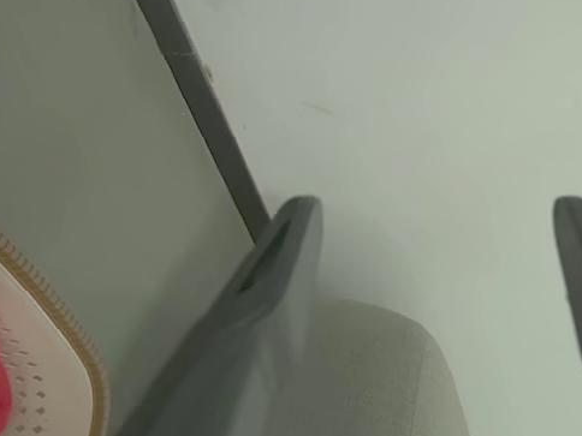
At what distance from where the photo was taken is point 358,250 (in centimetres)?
98.3

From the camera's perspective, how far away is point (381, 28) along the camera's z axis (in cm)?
72.2

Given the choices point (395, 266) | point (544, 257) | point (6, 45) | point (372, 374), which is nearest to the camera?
point (6, 45)

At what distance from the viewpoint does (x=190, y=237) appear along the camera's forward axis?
3.029 feet

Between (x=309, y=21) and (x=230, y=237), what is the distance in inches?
15.95

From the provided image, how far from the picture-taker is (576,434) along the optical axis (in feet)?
3.692

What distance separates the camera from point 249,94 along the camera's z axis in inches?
33.62

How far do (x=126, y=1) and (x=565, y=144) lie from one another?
23.60 inches

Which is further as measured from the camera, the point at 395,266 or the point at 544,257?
the point at 395,266

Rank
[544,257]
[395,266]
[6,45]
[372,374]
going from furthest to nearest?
[395,266] > [544,257] > [372,374] > [6,45]

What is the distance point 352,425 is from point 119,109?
18.66 inches

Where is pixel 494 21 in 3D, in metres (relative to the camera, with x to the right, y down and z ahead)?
(0.241, -0.240, 0.664)

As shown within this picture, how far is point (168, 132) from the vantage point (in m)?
0.873

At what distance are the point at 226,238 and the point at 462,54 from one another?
0.496 m

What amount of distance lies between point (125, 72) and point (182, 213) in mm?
212

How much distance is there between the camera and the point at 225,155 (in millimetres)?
943

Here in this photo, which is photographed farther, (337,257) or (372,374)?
(337,257)

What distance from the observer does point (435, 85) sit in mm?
747

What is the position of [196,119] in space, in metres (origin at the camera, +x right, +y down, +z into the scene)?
(-0.133, -0.146, 0.914)

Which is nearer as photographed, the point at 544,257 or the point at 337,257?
the point at 544,257

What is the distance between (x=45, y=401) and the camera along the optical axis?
526 mm

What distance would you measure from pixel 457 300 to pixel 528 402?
1.021 ft

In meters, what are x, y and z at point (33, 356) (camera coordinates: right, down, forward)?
(-0.189, 0.103, 0.510)
